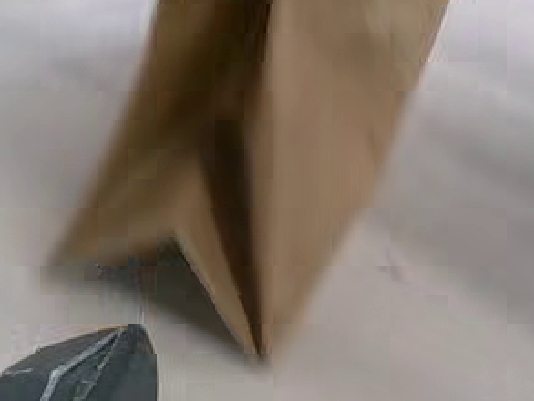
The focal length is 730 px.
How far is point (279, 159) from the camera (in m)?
0.179
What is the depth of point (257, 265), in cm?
18.9
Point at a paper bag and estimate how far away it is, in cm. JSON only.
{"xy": [292, 77], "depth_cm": 17.3}
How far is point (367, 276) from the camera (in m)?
0.239
